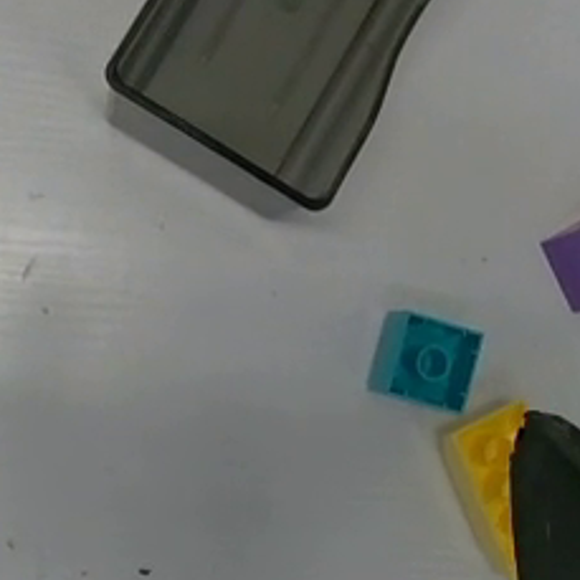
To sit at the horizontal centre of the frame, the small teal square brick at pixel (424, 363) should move left.
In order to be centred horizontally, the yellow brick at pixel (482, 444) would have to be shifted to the left.
